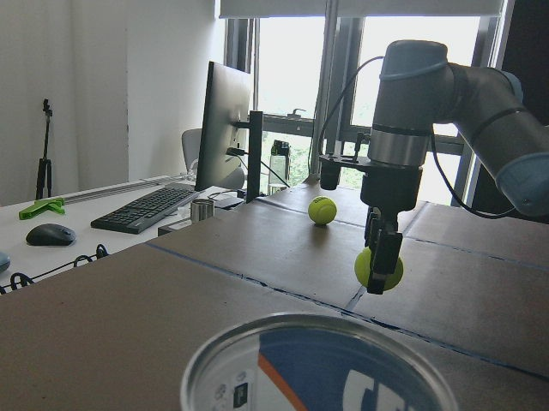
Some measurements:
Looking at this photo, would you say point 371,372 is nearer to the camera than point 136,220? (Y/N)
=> Y
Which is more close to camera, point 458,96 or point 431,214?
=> Point 458,96 sits closer.
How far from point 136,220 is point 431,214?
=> They're about 828 millimetres apart.
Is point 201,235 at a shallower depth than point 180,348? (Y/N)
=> N
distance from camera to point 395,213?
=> It's about 454 millimetres away.
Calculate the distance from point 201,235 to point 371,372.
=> Around 464 millimetres.
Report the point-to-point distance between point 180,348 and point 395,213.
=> It comes to 291 millimetres.
